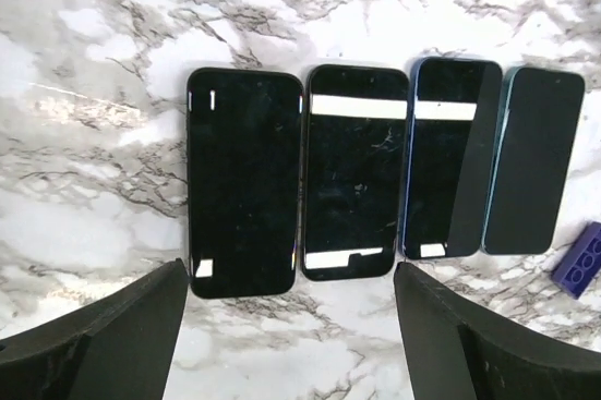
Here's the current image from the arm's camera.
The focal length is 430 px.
**Relative to where the black phone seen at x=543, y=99 is in the frame, is the purple-blue brick seen at x=597, y=243 up or down?**
down

**Which lateral direction in the image, right or left, should the black phone be shifted to align with the gripper?**
left

**In the frame, are the gripper jaws left or right of the purple-blue brick seen at x=597, y=243?**
left

